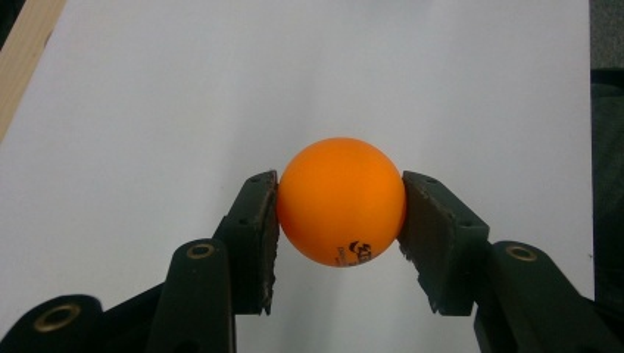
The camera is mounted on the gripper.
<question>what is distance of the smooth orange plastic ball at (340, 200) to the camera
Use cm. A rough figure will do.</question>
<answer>approx. 7 centimeters</answer>
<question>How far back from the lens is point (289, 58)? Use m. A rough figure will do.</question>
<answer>approx. 0.28 meters</answer>
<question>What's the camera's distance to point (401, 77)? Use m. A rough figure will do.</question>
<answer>approx. 0.25 meters</answer>
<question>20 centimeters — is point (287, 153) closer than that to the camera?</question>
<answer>no</answer>
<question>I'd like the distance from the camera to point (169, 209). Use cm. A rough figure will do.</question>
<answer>approx. 26 centimeters</answer>
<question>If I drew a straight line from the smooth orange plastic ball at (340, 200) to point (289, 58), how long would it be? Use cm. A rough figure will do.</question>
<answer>approx. 24 centimeters</answer>
